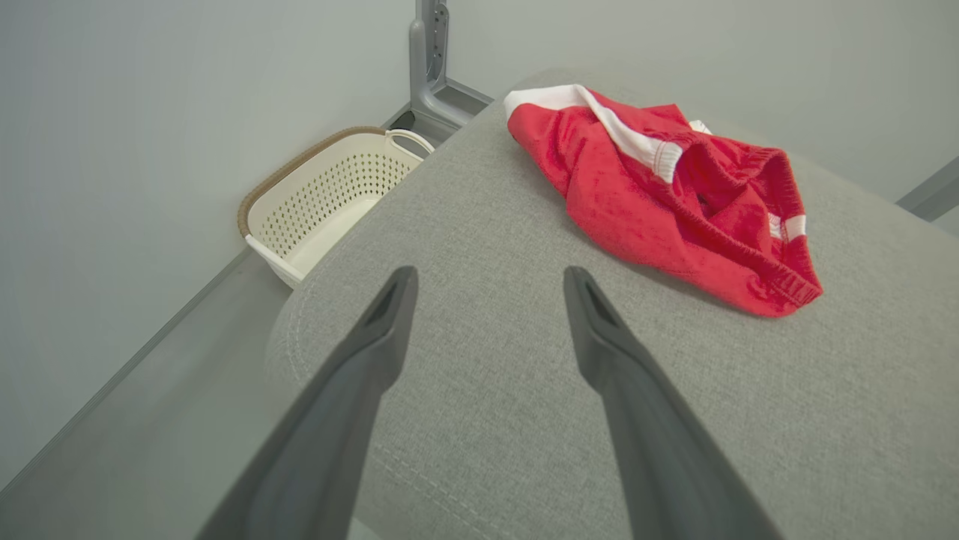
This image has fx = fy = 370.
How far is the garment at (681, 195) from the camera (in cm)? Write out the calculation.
Actual size ≈ 25.2 cm
Endpoints: (508, 123), (807, 248)
Size in pixels = √((807 - 508)² + (248 - 123)²) = 324 px
Depth = focal length · actual size / size in pixels = 370 · 25.2 / 324 = 28.8 cm
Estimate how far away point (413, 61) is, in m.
0.750
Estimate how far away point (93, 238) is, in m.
0.349
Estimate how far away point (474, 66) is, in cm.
86.6
